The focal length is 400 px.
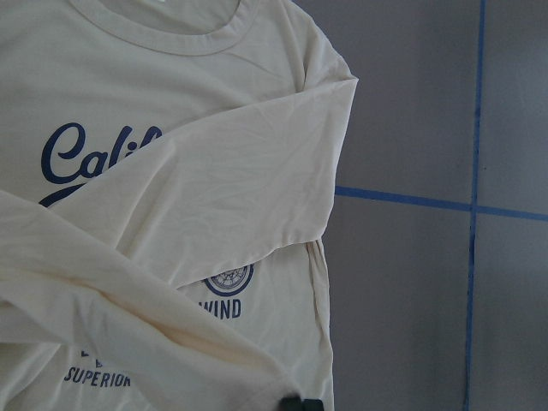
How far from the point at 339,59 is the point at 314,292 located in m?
0.247

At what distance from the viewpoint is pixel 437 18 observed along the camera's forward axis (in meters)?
0.511

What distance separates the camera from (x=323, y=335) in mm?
405

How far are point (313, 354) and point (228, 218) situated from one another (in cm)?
16.6

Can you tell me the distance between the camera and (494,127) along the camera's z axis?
22.12 inches

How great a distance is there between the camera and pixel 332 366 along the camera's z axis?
41.8 centimetres

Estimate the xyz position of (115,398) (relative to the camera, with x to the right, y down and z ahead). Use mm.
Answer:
(-126, 151, 313)

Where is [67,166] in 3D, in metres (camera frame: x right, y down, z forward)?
(-0.159, -0.032, 0.306)

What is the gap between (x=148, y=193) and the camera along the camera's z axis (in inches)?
12.92

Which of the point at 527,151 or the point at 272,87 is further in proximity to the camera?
the point at 527,151

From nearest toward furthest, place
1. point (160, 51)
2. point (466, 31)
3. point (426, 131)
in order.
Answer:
point (160, 51) → point (426, 131) → point (466, 31)

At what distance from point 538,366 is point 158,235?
1.981 feet

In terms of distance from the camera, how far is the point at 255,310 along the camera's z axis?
372 millimetres

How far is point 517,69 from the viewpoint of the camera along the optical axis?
59.3 centimetres

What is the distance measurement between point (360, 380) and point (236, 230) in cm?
22.4

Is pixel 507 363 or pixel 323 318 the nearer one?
pixel 323 318

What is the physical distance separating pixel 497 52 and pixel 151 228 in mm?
541

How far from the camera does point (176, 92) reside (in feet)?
1.137

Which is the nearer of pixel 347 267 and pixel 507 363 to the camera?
pixel 347 267

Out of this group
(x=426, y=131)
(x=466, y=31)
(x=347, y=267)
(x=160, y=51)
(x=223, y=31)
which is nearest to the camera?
(x=160, y=51)

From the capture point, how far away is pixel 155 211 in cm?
33.1

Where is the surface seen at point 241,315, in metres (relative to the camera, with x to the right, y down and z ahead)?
(-0.031, 0.098, 0.364)

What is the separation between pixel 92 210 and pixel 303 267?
203mm
